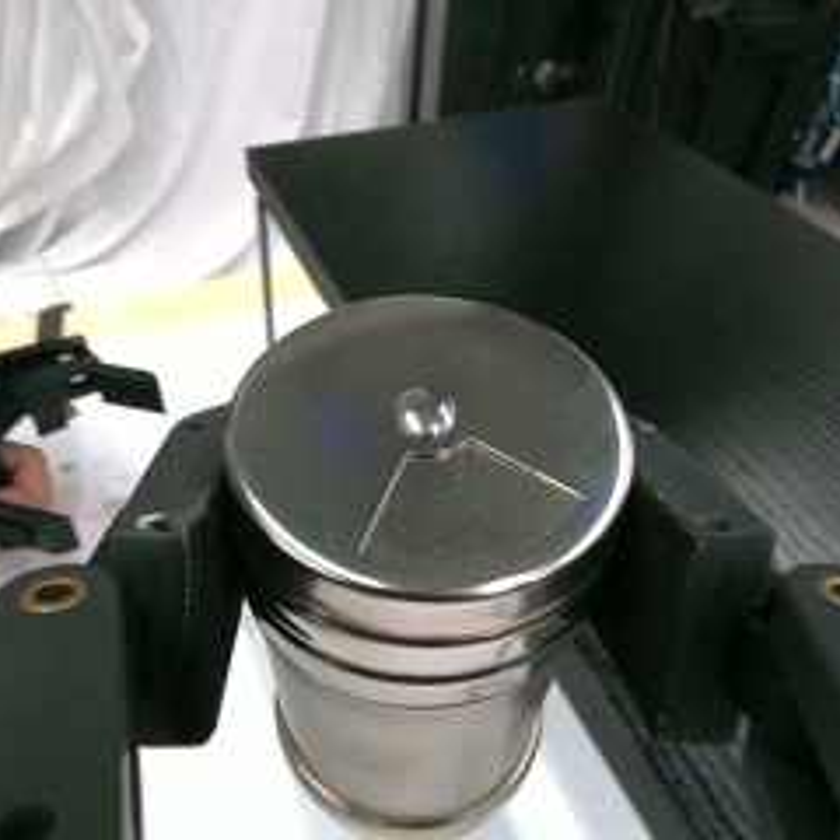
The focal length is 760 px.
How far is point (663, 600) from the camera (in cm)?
7.6
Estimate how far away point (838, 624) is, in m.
0.062
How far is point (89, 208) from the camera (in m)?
1.825
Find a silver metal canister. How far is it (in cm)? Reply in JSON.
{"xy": [432, 456], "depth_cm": 8.0}
